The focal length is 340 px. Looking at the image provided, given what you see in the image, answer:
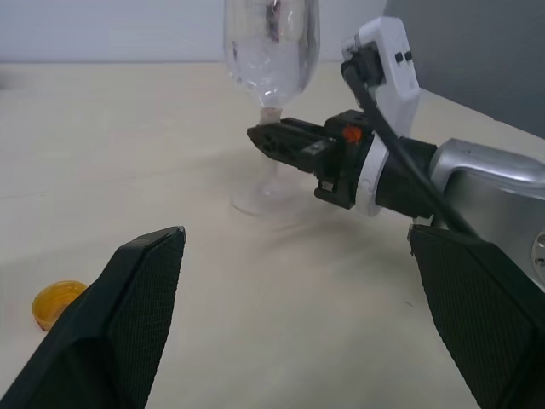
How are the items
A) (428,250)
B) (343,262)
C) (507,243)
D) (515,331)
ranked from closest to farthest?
(515,331) → (428,250) → (507,243) → (343,262)

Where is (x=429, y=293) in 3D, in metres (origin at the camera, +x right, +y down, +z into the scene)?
(0.043, 0.024, 0.092)

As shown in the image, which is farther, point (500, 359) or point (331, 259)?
point (331, 259)

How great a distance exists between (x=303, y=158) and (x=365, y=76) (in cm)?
6.5

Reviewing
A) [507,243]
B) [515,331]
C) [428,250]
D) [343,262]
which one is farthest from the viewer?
[343,262]

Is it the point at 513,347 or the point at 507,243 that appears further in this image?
the point at 507,243

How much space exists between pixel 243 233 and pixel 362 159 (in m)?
0.13

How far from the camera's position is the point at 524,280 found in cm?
6.6

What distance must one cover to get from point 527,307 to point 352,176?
171mm

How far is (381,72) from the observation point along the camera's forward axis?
0.20 m

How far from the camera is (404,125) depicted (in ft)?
0.69

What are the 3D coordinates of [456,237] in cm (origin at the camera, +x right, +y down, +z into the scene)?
(4.6, 0.8, 8.3)

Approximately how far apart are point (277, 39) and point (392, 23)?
2.86 inches

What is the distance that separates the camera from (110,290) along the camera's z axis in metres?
0.07

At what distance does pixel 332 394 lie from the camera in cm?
19.7

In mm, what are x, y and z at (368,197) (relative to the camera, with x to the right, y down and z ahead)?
(64, -6, 225)

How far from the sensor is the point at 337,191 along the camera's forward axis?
0.791ft

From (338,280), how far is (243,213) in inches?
4.31

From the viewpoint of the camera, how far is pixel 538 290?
64 mm

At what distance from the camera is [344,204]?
24.4cm

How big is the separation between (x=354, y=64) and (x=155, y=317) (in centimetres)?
17.2

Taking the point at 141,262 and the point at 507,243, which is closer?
the point at 141,262

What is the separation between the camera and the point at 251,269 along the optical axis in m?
0.27
